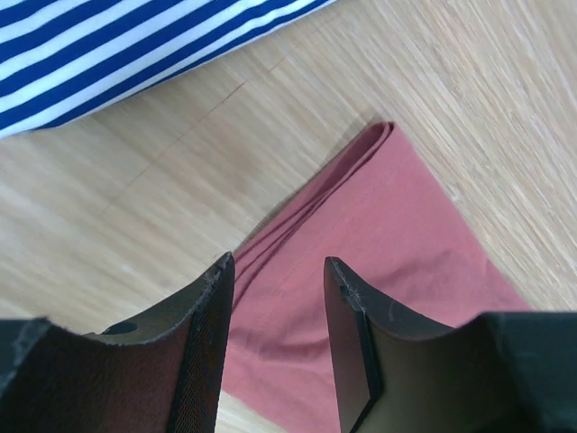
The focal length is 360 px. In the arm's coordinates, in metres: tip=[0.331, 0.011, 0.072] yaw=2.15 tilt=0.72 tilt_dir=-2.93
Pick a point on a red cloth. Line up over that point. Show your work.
Red cloth: pixel (375, 211)
Where the gripper would land: (250, 228)
Error right in the picture ≈ 0.081 m
Error up in the picture ≈ 0.005 m
Picture right, in the arm's axes = (cos(yaw), sin(yaw)) = (cos(2.15), sin(2.15)) = (-0.547, 0.837)
Picture up, in the arm's axes = (-sin(yaw), cos(yaw)) = (-0.837, -0.547)
Move = error right × picture right + error up × picture up = 0.081 × (-0.547, 0.837) + 0.005 × (-0.837, -0.547) = (-0.048, 0.065) m
New position = tip + move = (0.331, 0.011) + (-0.048, 0.065) = (0.283, 0.076) m
Length of the move = √((-0.048)² + 0.065²) = 0.081 m
Lined up to begin with (within 0.02 m)? 0.081 ≥ 0.02, so no
